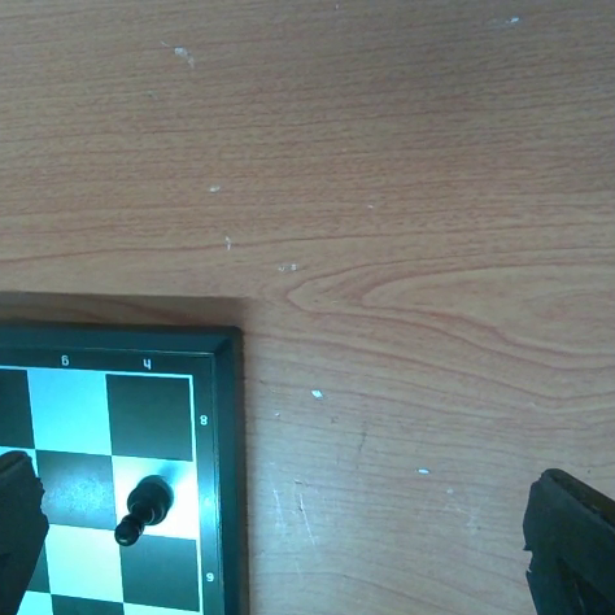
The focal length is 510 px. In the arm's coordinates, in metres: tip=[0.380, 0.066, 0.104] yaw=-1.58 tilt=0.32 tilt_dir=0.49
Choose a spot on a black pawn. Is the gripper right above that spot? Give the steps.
Black pawn: at (149, 500)
Going straight down, the gripper lands at: (330, 363)
Gap right in the image ≈ -0.063 m
Gap up in the image ≈ -0.049 m
Image right, in the arm's axes = (cos(yaw), sin(yaw)) = (cos(-1.58), sin(-1.58)) = (-0.009, -1.000)
Image up, in the arm's axes = (-sin(yaw), cos(yaw)) = (1.000, -0.009)
Move = gap right × image right + gap up × image up = -0.063 × (-0.009, -1.000) + (-0.049) × (1.000, -0.009) = (-0.048, 0.063) m
Target = tip + move = (0.380, 0.066) + (-0.048, 0.063) = (0.332, 0.129) m
Length of the move = √((-0.048)² + 0.063²) = 0.079 m
Lined up (within 0.02 m)? 0.079 ≥ 0.02, so no
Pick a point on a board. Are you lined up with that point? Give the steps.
Board: at (109, 408)
Going straight down, the gripper lands at: (330, 363)
Gap right in the image ≈ -0.078 m
Gap up in the image ≈ -0.017 m
Image right, in the arm's axes = (cos(yaw), sin(yaw)) = (cos(-1.58), sin(-1.58)) = (-0.009, -1.000)
Image up, in the arm's axes = (-sin(yaw), cos(yaw)) = (1.000, -0.009)
Move = gap right × image right + gap up × image up = -0.078 × (-0.009, -1.000) + (-0.017) × (1.000, -0.009) = (-0.016, 0.078) m
Target = tip + move = (0.380, 0.066) + (-0.016, 0.078) = (0.364, 0.144) m
Length of the move = √((-0.016)² + 0.078²) = 0.080 m
Lined up (within 0.02 m)? 0.080 ≥ 0.02, so no
